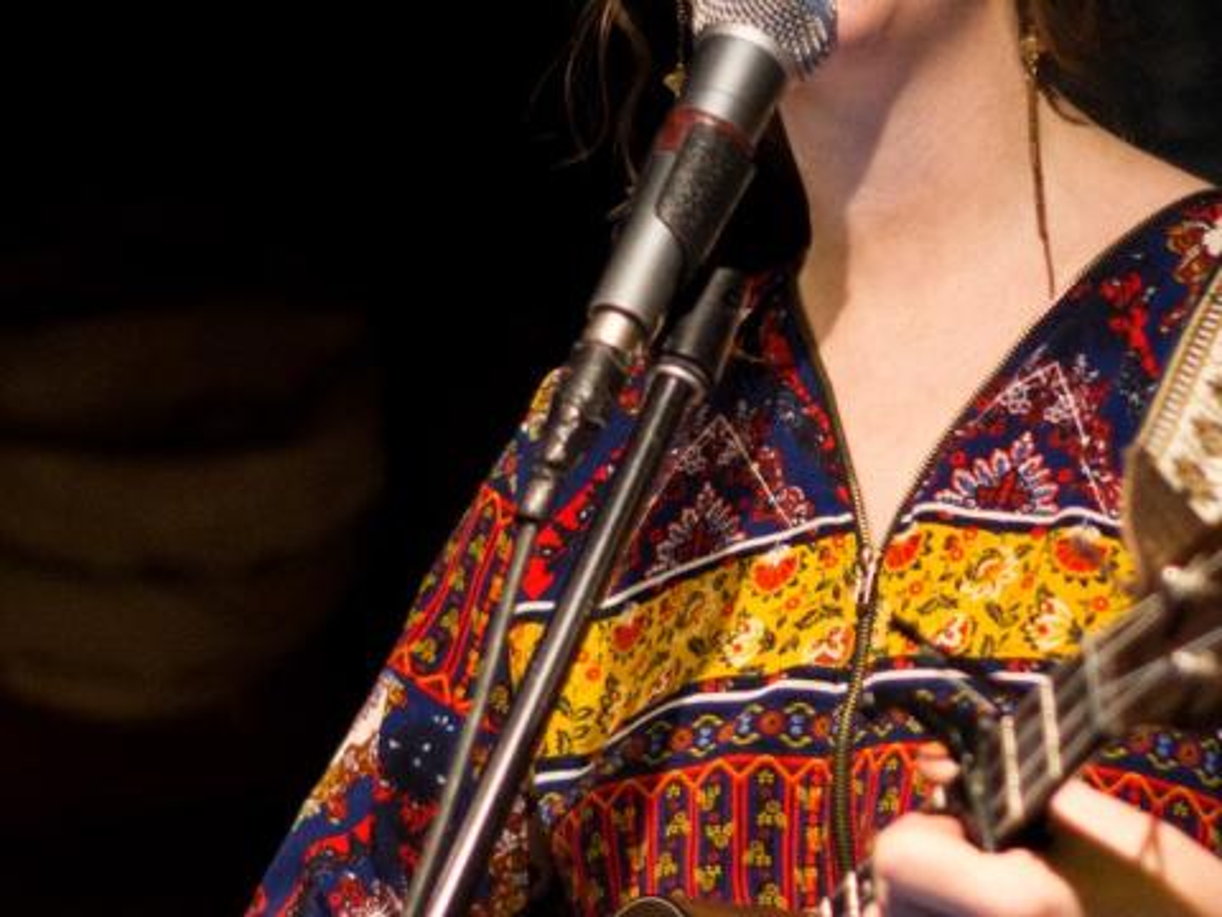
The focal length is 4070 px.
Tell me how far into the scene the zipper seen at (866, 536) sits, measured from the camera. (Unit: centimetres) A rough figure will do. I'd say 170 centimetres.
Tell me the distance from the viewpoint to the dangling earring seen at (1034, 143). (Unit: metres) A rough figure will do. It's about 1.74 metres away.
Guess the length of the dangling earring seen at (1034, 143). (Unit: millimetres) It comes to about 122 millimetres.
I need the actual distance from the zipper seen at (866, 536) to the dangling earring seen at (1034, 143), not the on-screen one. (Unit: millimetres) 189 millimetres
